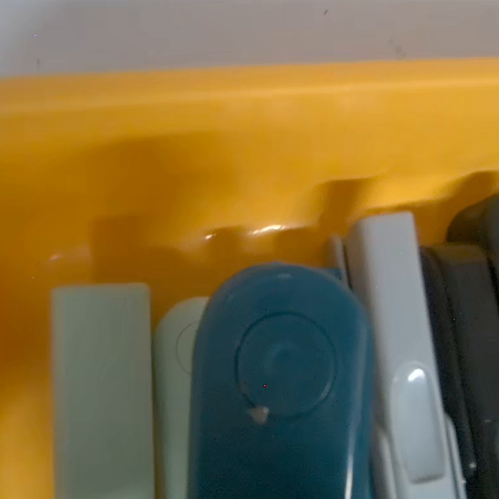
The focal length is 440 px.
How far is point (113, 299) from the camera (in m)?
0.126
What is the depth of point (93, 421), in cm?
12.2
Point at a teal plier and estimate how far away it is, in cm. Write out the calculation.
Position in the image: (276, 416)
Edges: (189, 470), (369, 473)
Apparent size = √((369 - 189)² + (473 - 470)²) = 180 px
Real size ≈ 3.3 cm
Depth = focal length · real size / apparent size = 440 · 3.3 / 180 = 8.1 cm
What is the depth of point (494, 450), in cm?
14.3
